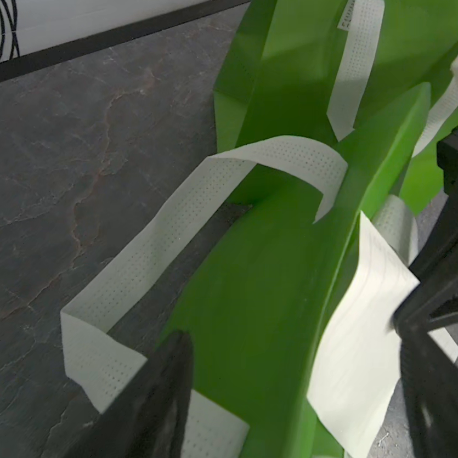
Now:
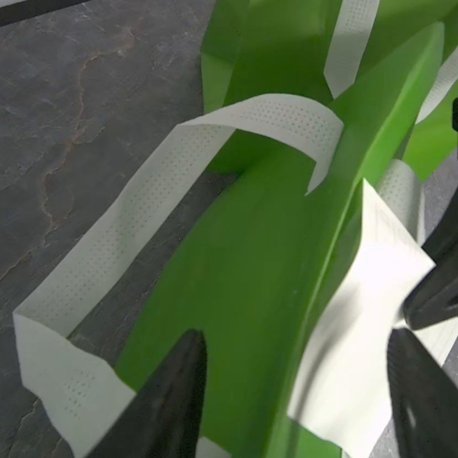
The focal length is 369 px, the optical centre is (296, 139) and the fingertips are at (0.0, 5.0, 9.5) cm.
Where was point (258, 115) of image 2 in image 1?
[277, 153]
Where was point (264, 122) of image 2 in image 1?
[282, 159]
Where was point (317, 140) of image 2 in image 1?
[326, 177]
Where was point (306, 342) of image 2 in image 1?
[318, 344]
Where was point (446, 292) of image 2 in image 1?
[428, 305]
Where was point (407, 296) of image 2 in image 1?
[395, 309]
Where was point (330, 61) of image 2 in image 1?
[332, 103]
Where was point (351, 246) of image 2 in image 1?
[351, 268]
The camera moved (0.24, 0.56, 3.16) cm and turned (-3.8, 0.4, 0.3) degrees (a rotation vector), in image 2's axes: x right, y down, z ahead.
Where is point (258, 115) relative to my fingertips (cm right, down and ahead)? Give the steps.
Same point in image 1: (277, 153)
Lens distortion: small, but non-square pixels can throw off triangulation
Estimated depth: about 16.5 cm
Right of the camera = (x - centre x) * depth / focal length = (258 - 296) * 16.5 / 369 = -1.7 cm
Down from the camera = (y - centre y) * depth / focal length = (115 - 139) * 16.5 / 369 = -1.1 cm
Offset = (right, down, depth) - fingertips = (-1.7, -1.1, 16.5) - (0.0, 5.0, 9.5) = (-1.7, -6.1, 7.0) cm
Between the fingers? no
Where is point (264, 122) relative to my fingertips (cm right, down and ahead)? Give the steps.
Same point in image 1: (282, 159)
Lens distortion: small, but non-square pixels can throw off triangulation
Estimated depth: about 16.4 cm
Right of the camera = (x - centre x) * depth / focal length = (264 - 296) * 16.4 / 369 = -1.4 cm
Down from the camera = (y - centre y) * depth / focal length = (122 - 139) * 16.4 / 369 = -0.8 cm
Offset = (right, down, depth) - fingertips = (-1.4, -0.8, 16.4) - (0.0, 5.0, 9.5) = (-1.4, -5.8, 6.9) cm
Between the fingers? no
